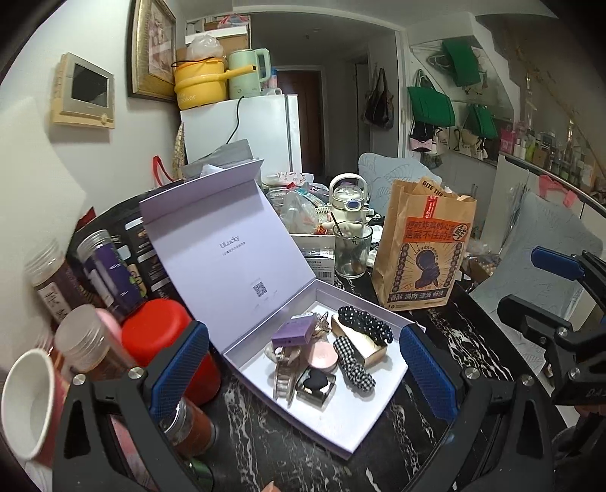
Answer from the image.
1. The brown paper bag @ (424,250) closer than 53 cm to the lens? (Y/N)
Y.
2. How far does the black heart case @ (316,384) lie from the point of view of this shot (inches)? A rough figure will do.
11
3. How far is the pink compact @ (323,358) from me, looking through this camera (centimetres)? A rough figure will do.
33
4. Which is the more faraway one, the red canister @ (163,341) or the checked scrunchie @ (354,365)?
checked scrunchie
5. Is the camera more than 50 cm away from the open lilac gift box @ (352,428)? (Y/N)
N.
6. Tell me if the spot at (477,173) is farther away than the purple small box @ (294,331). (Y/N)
Y.
